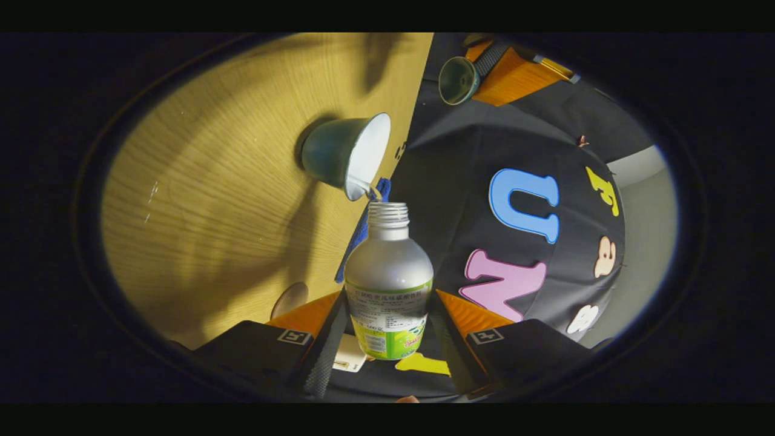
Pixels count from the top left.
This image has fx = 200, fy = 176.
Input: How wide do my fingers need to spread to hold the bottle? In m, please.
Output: 0.055 m
